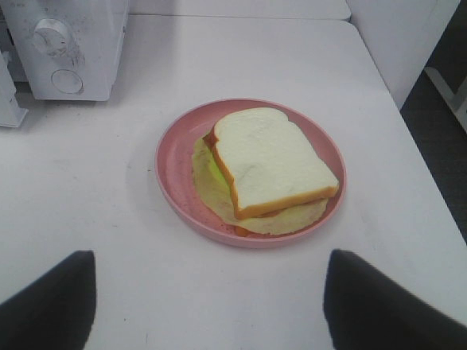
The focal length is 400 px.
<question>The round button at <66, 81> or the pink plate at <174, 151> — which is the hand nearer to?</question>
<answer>My pick is the pink plate.</answer>
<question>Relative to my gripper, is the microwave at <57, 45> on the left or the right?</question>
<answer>Left, I think.</answer>
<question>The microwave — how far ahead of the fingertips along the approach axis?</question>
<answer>About 13.8 inches.</answer>
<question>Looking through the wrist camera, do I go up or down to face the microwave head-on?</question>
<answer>Move the hand up.</answer>
